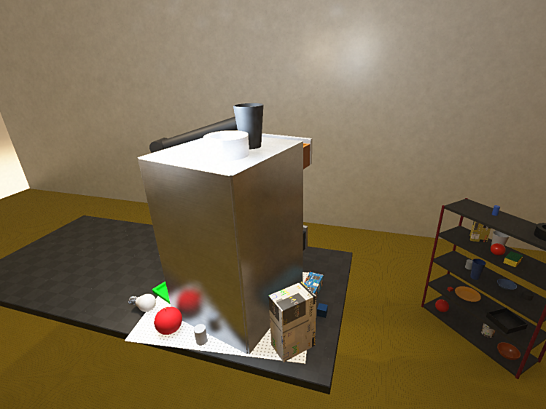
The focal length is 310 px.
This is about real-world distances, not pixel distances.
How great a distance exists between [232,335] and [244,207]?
15.05 inches

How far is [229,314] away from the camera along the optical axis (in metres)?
0.806

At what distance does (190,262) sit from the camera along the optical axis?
0.808 metres

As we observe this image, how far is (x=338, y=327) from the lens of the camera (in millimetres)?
902

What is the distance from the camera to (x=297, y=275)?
1009 millimetres

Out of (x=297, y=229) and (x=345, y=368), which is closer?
(x=297, y=229)

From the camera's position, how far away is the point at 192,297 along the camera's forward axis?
868 millimetres

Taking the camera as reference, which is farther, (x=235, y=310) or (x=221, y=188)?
(x=235, y=310)

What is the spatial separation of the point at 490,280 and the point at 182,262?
1850 mm

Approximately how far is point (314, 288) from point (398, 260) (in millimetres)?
1988

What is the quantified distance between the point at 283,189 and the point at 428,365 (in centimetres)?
162.7

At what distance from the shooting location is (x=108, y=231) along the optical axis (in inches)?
58.49

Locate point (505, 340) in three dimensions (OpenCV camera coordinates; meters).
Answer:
(1.429, 0.842, 1.907)

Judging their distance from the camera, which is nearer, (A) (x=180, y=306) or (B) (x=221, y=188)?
(B) (x=221, y=188)

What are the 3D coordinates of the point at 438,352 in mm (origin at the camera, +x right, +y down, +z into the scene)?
(994, 893, 1870)

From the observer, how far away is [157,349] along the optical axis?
197.6 cm

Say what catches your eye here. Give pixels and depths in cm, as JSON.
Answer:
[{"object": "bulb", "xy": [143, 302], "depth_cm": 96.4}, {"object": "box", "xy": [292, 320], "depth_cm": 76.3}, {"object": "cup", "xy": [250, 122], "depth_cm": 76.5}]

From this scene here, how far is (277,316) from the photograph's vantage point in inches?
30.11
